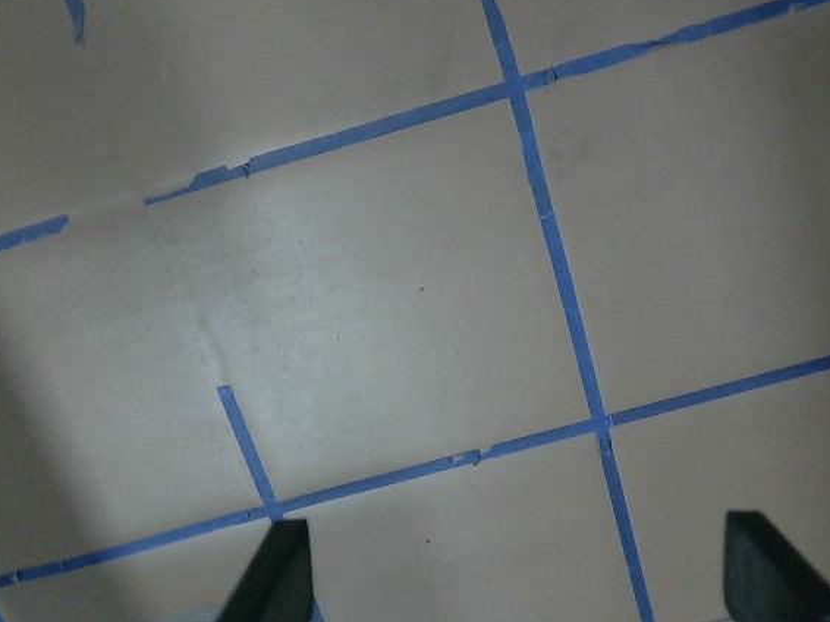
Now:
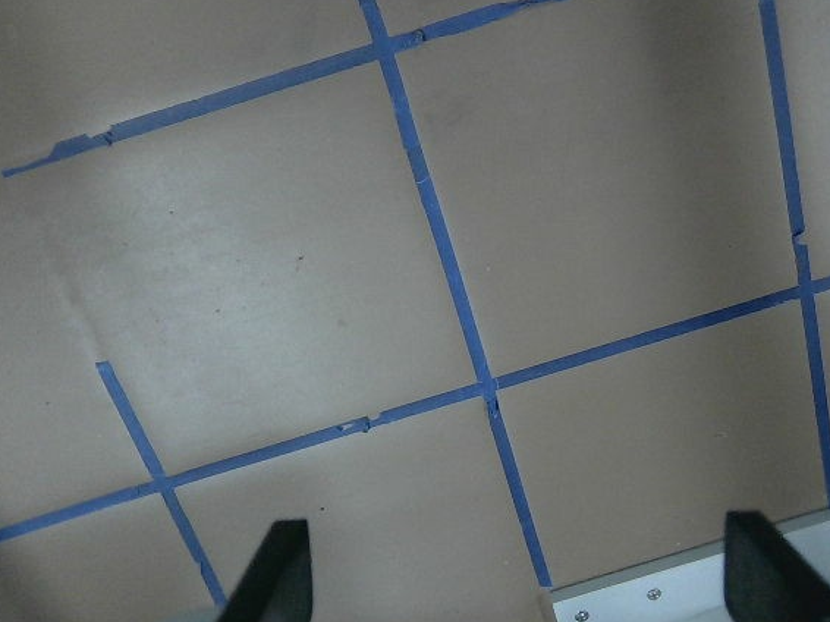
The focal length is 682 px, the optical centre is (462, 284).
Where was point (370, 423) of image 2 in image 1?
[480, 456]
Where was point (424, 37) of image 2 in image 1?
[555, 76]
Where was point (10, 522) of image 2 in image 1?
[124, 541]
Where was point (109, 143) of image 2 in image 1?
[246, 174]
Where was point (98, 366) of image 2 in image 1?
[220, 389]
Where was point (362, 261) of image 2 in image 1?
[482, 294]
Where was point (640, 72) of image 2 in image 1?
[768, 111]
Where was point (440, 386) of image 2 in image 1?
[552, 421]
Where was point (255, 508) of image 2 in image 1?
[361, 537]
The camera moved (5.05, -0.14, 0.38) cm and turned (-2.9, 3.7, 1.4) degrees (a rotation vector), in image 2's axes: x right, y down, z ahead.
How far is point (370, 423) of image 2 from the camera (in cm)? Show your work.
In image 1: (480, 456)
Lens distortion: small
With the camera's turn undone = (480, 456) rotated by (2.9, -3.7, -1.4) degrees = (440, 420)
Disparity in x = 440 - 370 = 70 px
Pixels from centre = 440 - 462 = -22 px
Depth = (focal length × move right - pixels from centre × move ahead) / disparity = (682 × 5.05 - (-22) × 0.38) / 70 = (3444.1 - (-8.36)) / 70 = 3452.46 / 70 = 49.3 cm
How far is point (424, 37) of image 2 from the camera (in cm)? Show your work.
In image 1: (555, 76)
Lens distortion: small
With the camera's turn undone = (555, 76) rotated by (2.9, -3.7, -1.4) degrees = (506, 37)
Disparity in x = 506 - 424 = 82 px
Pixels from centre = 506 - 462 = 44 px
Depth = (focal length × move right - pixels from centre × move ahead) / disparity = (682 × 5.05 - 44 × 0.38) / 82 = (3444.1 - 16.72) / 82 = 3427.38 / 82 = 41.8 cm
